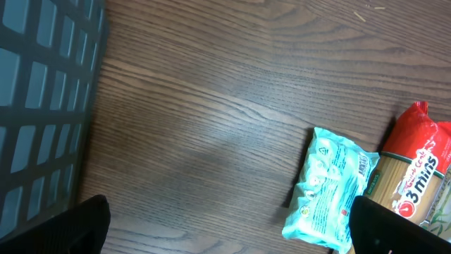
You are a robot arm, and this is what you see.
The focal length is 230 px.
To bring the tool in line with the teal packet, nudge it right.
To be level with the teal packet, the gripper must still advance 136mm.
